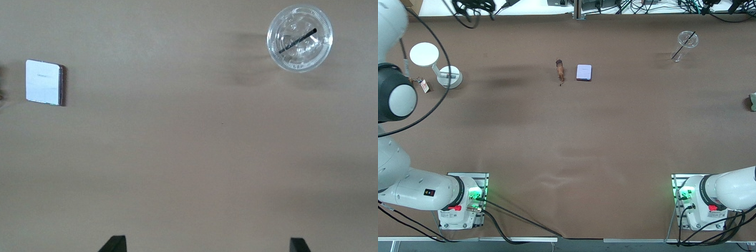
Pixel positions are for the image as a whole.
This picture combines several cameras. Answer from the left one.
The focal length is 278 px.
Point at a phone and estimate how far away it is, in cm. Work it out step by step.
Location: (45, 82)
Endpoints: (44, 103), (45, 62)
Apparent size = √((45 - 44)² + (103 - 62)²) = 41 px
Physical size ≈ 8.5 cm
Depth = focal length · physical size / apparent size = 278 · 8.5 / 41 = 57.6 cm
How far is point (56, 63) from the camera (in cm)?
58.7
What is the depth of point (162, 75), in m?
0.58
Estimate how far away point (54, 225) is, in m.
0.67
